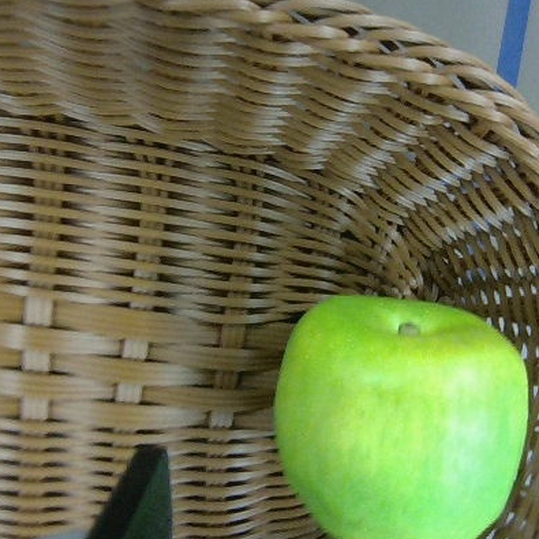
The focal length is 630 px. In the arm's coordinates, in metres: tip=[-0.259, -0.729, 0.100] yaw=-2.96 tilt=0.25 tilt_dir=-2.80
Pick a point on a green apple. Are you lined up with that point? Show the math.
Green apple: at (401, 401)
Going straight down, the gripper lands at: (328, 419)
Error right in the image ≈ 0.019 m
Error up in the image ≈ 0.006 m
Image right, in the arm's axes = (cos(yaw), sin(yaw)) = (cos(-2.96), sin(-2.96)) = (-0.984, -0.181)
Image up, in the arm's axes = (-sin(yaw), cos(yaw)) = (0.181, -0.984)
Move = error right × image right + error up × image up = 0.019 × (-0.984, -0.181) + 0.006 × (0.181, -0.984) = (-0.018, -0.009) m
New position = tip + move = (-0.259, -0.729) + (-0.018, -0.009) = (-0.277, -0.738) m
Distance to move = √((-0.018)² + (-0.009)²) = 0.02012 m
Lined up (within 0.02 m)? 0.02012 ≥ 0.02, so no
